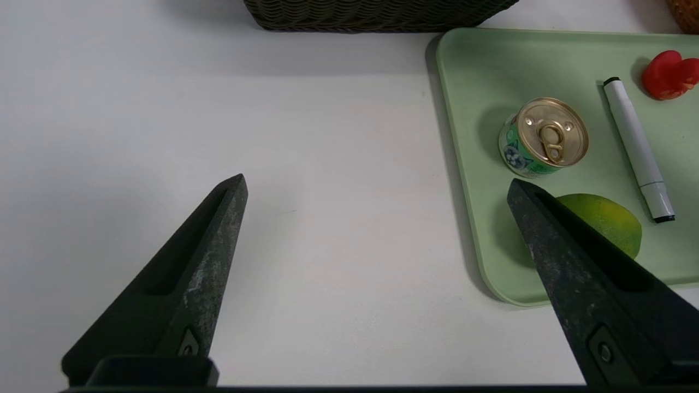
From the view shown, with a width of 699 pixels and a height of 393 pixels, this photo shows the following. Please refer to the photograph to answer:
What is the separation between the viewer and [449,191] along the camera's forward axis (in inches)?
12.04

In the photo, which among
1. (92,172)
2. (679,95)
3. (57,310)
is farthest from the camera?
(679,95)

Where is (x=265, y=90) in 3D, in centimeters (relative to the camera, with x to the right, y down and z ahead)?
(-7.3, -9.5, 31.0)

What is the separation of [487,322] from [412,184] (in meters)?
0.125

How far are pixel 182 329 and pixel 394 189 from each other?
0.239 m

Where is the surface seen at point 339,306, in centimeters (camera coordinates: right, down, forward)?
(-0.6, 8.0, 26.2)

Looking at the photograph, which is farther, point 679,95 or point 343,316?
point 679,95

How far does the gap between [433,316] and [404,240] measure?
62mm

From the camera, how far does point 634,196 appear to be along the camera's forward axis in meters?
0.332

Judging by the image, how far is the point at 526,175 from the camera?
1.033ft

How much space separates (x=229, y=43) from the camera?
0.320 m

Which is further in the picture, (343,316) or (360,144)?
(360,144)

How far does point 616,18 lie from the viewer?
411 mm

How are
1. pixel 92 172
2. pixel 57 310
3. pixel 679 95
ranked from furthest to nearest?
pixel 679 95
pixel 92 172
pixel 57 310

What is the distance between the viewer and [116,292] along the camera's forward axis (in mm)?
242

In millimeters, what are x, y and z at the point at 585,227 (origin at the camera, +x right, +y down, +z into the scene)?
(65, 8, 96)

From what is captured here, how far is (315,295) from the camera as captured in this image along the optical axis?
0.860 feet

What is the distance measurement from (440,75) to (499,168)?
0.338 feet

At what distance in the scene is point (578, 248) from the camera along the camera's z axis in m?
0.089

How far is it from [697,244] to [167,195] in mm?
468

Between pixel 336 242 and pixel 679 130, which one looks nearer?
pixel 336 242

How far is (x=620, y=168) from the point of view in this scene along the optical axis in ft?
1.115

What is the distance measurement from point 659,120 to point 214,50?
0.455 meters
